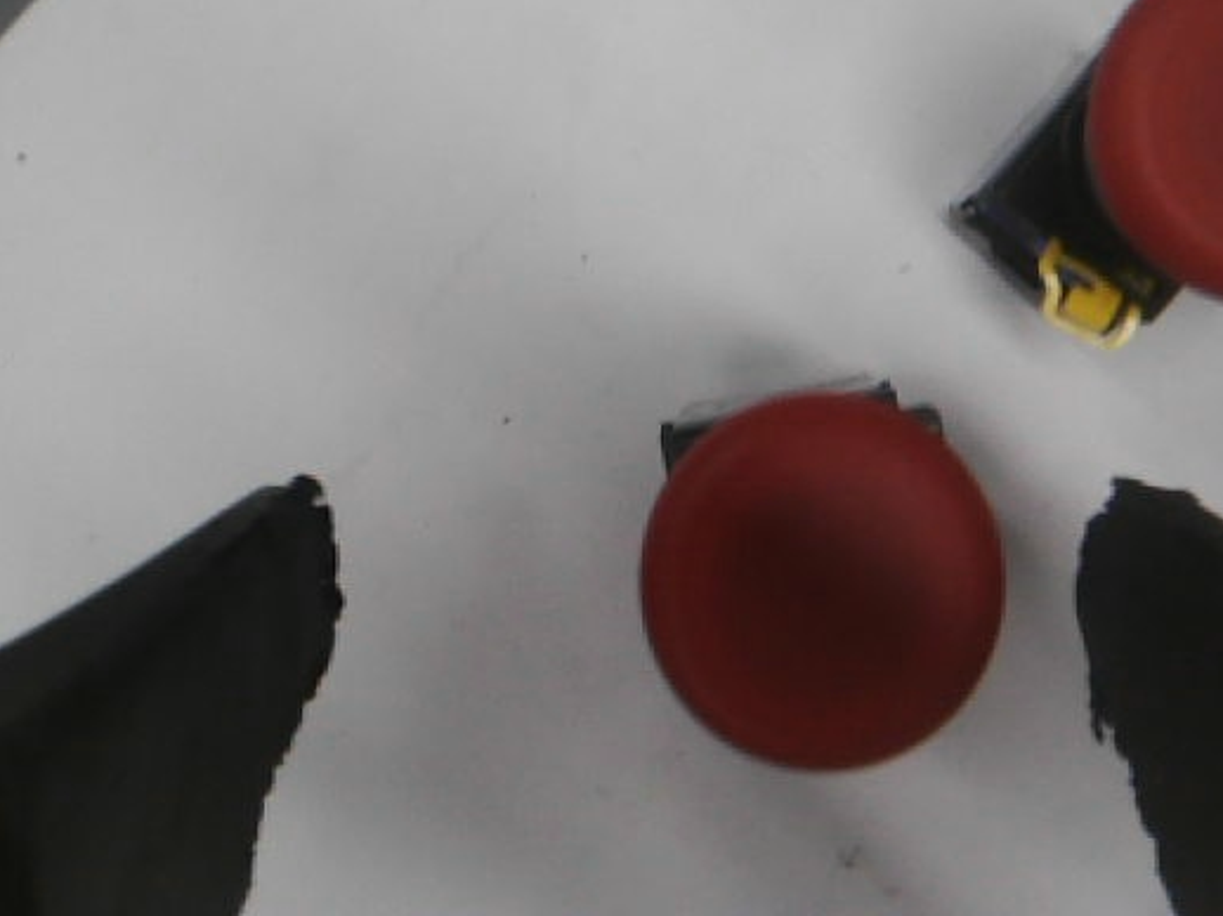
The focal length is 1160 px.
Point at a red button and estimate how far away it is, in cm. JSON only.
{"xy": [825, 579], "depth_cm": 12.1}
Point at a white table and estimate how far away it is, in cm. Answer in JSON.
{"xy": [504, 138], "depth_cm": 19.8}
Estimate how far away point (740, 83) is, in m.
0.198
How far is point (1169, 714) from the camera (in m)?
0.095
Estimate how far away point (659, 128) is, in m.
0.198
